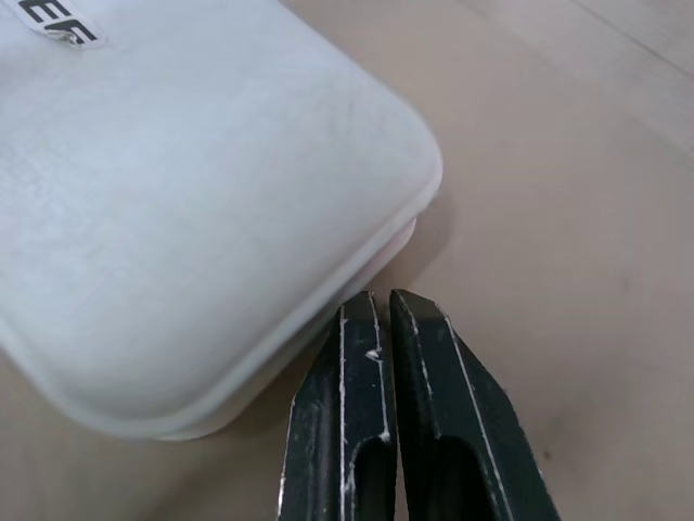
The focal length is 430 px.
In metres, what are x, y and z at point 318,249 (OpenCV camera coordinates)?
(-0.004, -0.002, 0.080)

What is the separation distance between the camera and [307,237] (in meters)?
0.081

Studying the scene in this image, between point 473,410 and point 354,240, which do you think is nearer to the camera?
point 473,410

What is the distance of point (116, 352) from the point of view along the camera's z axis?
69 mm

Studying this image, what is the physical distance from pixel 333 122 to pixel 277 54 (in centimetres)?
2.4

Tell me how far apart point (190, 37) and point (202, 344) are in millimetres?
73

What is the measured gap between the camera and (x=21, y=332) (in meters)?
0.070

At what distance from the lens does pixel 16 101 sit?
0.087 m

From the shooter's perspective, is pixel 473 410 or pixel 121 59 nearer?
pixel 473 410

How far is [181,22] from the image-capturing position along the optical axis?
0.101 metres

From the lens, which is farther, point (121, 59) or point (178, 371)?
point (121, 59)

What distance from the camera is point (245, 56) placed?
9.9 cm

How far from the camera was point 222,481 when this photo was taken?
0.076m

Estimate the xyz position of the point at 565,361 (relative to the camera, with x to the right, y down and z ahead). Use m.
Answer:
(0.051, 0.023, 0.096)

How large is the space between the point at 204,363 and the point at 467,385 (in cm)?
4.2

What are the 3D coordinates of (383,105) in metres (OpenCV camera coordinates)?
(0.010, -0.036, 0.100)

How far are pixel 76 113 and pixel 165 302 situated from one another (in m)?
0.047

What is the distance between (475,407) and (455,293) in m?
0.041

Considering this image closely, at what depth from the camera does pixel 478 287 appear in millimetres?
101

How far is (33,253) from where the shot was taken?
7.4cm

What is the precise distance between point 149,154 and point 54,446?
0.184 ft
